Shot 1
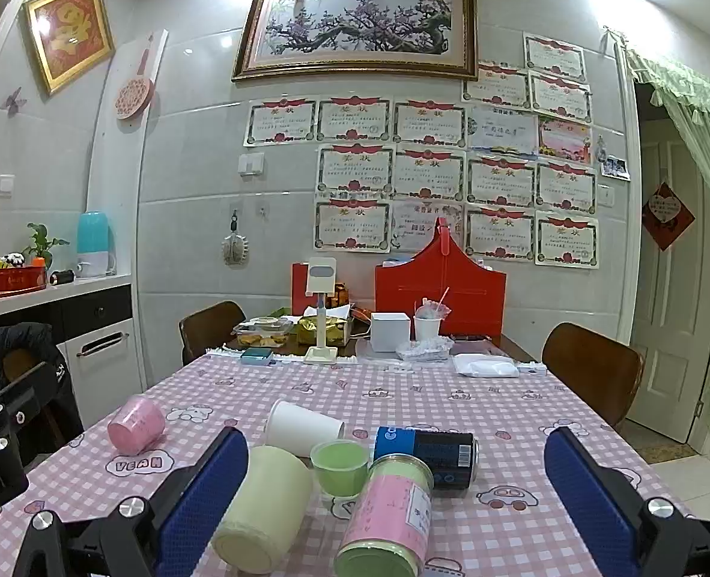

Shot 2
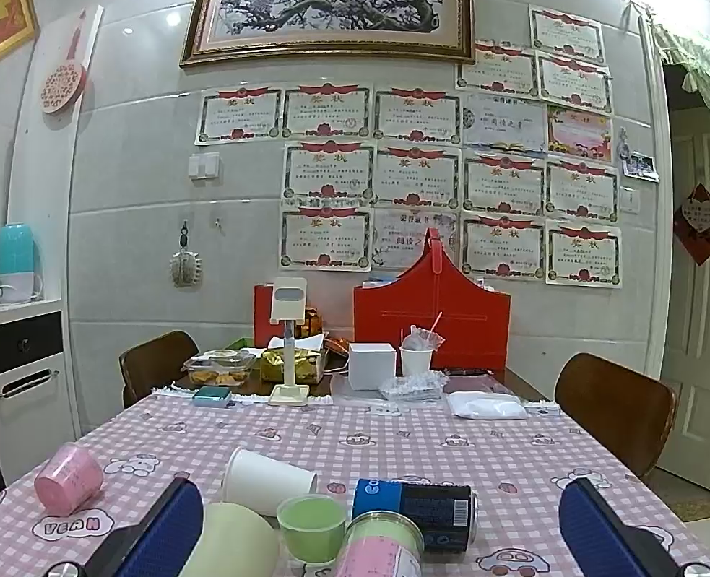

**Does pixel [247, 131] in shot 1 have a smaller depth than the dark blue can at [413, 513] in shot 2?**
no

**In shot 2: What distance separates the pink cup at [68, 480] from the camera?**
14.8 inches

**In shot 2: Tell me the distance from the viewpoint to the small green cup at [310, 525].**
13.7 inches

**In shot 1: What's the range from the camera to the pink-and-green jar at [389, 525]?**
9.1 inches

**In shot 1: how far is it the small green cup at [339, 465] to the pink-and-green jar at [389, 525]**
5.3 inches

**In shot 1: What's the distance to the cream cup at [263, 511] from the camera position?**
9.7 inches

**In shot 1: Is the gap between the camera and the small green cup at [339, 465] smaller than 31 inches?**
yes

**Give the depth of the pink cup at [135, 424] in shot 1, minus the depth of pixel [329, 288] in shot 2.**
-37.9 inches

